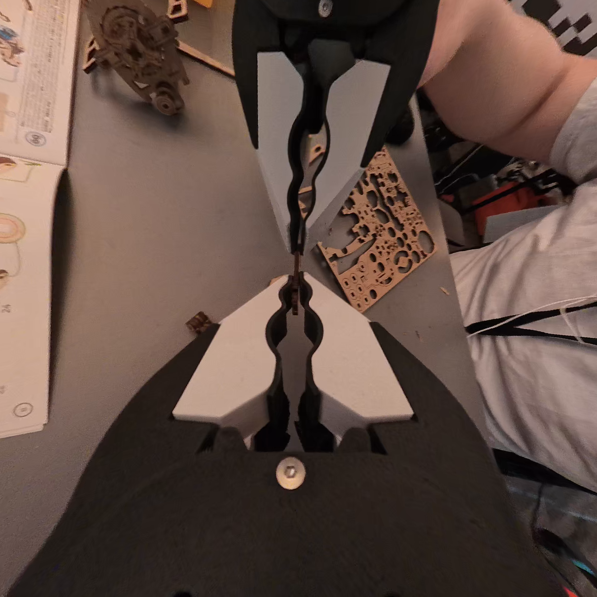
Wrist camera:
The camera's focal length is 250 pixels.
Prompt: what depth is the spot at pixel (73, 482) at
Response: Maybe 12.4 cm.

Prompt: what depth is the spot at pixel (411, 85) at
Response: Maybe 11.1 cm.

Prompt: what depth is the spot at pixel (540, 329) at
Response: Maybe 28.9 cm.

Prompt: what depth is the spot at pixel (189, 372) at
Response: Maybe 7.6 cm.

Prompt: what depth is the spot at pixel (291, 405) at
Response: Maybe 18.8 cm.

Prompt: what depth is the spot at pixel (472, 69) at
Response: Maybe 23.6 cm.

